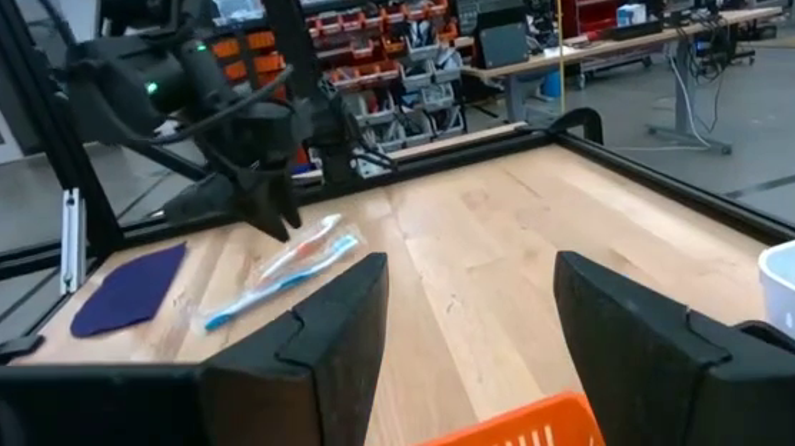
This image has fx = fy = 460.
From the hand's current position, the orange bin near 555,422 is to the right.
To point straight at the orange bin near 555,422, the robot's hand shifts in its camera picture down.
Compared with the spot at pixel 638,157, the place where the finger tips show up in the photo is lower.
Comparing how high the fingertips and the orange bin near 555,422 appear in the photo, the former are higher.
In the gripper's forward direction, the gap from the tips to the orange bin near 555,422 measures 0.075 m.
